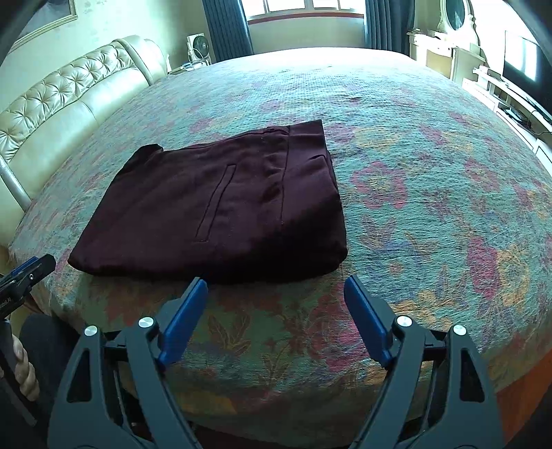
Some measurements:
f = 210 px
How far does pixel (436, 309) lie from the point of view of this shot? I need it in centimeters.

It's 14.6 centimeters away.

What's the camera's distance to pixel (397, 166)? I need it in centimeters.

Around 26.5 centimeters.

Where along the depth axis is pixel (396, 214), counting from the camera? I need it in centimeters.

Its depth is about 21.8 centimeters.

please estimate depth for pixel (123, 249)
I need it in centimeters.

Roughly 19.6 centimeters.

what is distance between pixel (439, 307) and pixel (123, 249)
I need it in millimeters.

Looks like 335 millimeters.

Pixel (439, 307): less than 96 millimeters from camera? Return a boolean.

false

